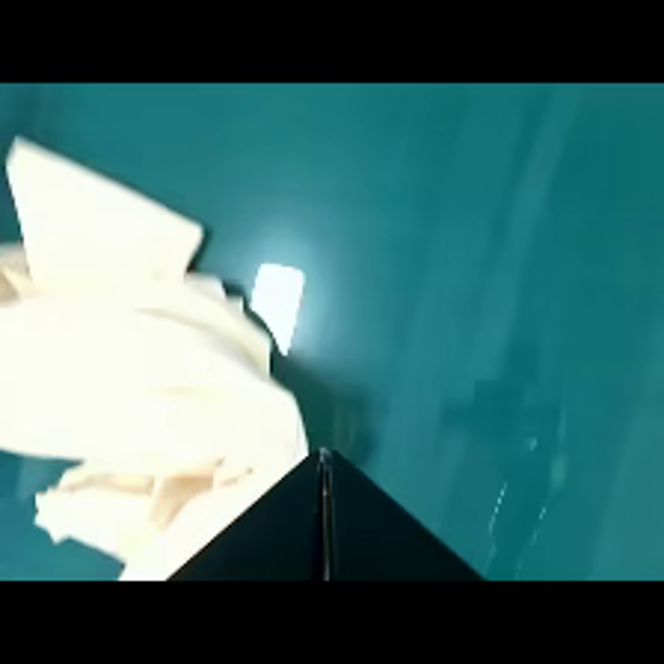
The distance between the camera and the point at (259, 558) comes out to 0.110 metres.
The distance from the camera to the point at (386, 407) is 0.440 metres.
Between the point at (463, 520) and the point at (395, 549), the one that comes first in depth is the point at (395, 549).
